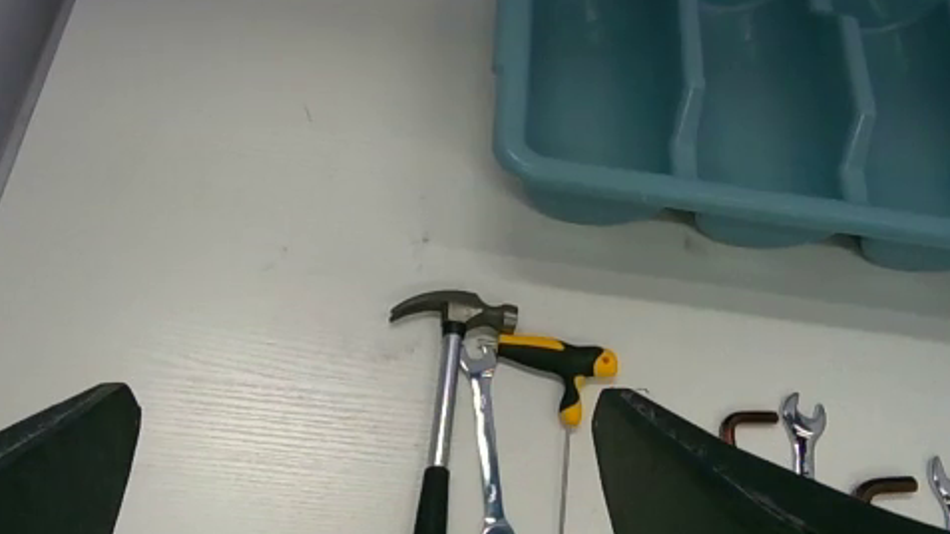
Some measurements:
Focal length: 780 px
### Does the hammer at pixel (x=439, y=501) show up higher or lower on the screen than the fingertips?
lower

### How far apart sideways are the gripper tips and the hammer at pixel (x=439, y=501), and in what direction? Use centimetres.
right 3.1 cm

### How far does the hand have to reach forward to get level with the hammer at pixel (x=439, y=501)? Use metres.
0.119 m

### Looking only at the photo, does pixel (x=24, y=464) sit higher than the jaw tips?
no

